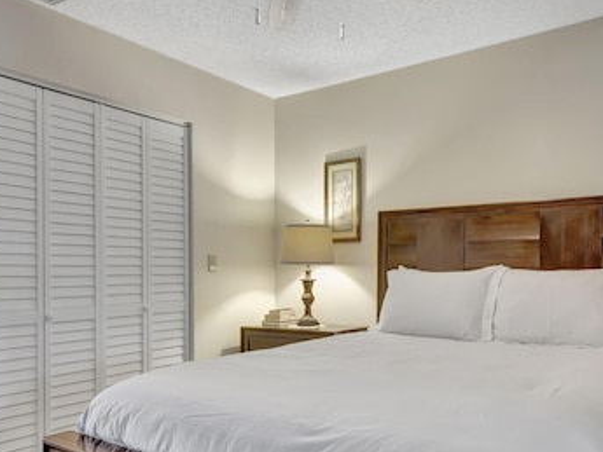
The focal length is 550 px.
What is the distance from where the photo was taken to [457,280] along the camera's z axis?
2980 mm

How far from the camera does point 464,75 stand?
3578 mm

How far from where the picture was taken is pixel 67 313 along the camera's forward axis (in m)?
3.13

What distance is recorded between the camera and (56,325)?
3088 millimetres

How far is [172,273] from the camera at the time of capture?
3.75m

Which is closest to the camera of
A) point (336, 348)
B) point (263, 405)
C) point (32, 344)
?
point (263, 405)

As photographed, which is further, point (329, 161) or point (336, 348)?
point (329, 161)

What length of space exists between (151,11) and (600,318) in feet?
9.18

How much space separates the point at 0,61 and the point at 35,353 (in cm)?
150

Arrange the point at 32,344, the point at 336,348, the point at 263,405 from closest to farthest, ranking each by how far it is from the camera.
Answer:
the point at 263,405 < the point at 336,348 < the point at 32,344

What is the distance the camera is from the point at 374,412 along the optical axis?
1.39 m

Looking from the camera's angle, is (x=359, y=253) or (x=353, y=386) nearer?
(x=353, y=386)

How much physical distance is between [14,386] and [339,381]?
1.98 meters

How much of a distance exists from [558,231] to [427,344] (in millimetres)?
1089

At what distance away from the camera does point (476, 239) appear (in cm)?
335

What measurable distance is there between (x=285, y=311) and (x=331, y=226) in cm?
73

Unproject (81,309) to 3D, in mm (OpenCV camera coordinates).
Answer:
(-1256, 493, 3205)

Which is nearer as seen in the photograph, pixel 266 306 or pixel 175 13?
pixel 175 13

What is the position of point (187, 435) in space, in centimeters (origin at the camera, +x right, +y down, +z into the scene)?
(-33, 61, 157)

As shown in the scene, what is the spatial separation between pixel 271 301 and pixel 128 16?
2.26 m

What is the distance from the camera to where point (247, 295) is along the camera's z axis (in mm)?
4252

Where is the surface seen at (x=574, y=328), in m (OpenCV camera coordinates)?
(1.30, 0.49, 2.48)

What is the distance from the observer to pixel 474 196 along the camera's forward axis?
3463mm
